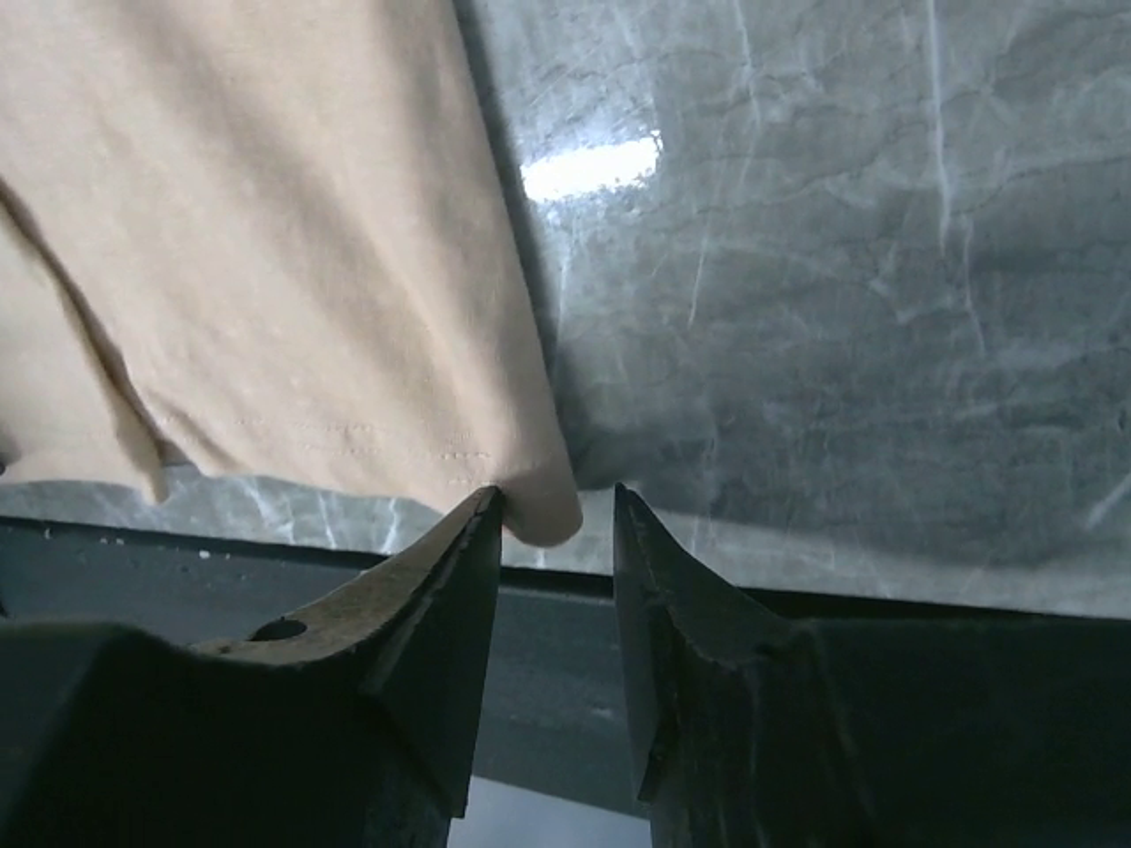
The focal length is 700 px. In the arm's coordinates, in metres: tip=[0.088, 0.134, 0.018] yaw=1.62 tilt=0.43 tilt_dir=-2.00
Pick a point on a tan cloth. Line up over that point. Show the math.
Tan cloth: at (257, 246)
Where the gripper would land: (555, 504)
Gap right in the image ~ -0.071 m
Gap up in the image ~ 0.045 m
Image right, in the arm's axes = (cos(yaw), sin(yaw)) = (cos(1.62), sin(1.62)) = (-0.049, 0.999)
Image up, in the arm's axes = (-sin(yaw), cos(yaw)) = (-0.999, -0.049)
Move = gap right * image right + gap up * image up = -0.071 * (-0.049, 0.999) + 0.045 * (-0.999, -0.049) = (-0.041, -0.073) m
Goal = tip + move = (0.088, 0.134) + (-0.041, -0.073) = (0.047, 0.061) m
Distance to move = sqrt((-0.041)**2 + (-0.073)**2) = 0.084 m
Lined up before the move (within 0.02 m)? 0.084 >= 0.02, so no
